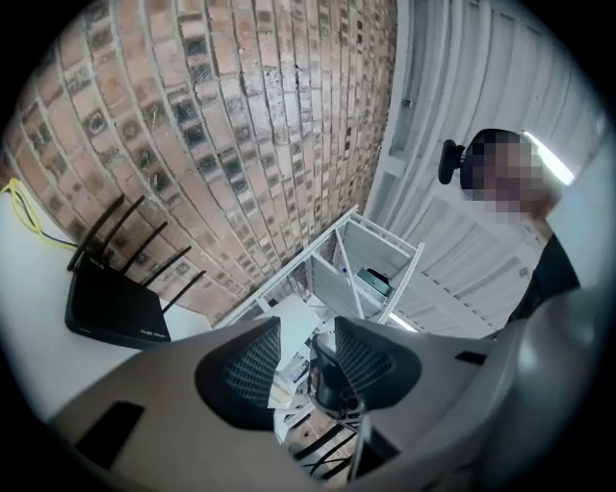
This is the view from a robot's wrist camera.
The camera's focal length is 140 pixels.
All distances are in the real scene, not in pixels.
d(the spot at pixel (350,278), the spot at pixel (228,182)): 75.2 cm
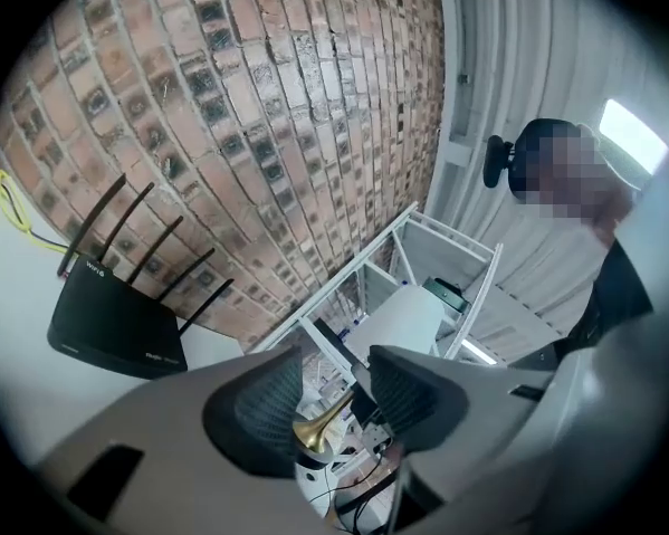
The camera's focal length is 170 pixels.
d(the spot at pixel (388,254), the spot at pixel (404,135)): 88.5 cm
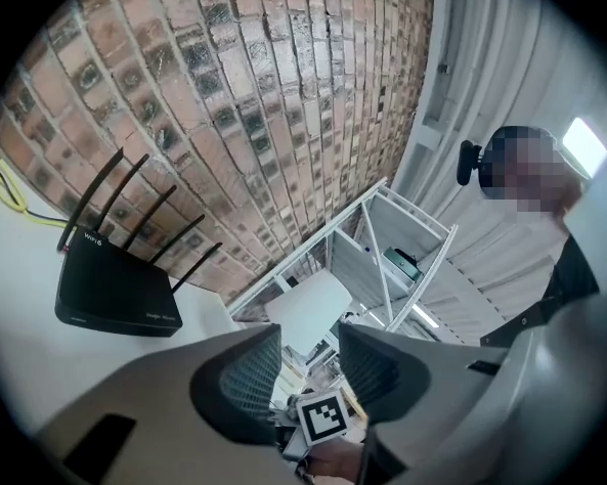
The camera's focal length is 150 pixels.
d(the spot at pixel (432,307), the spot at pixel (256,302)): 411.6 cm
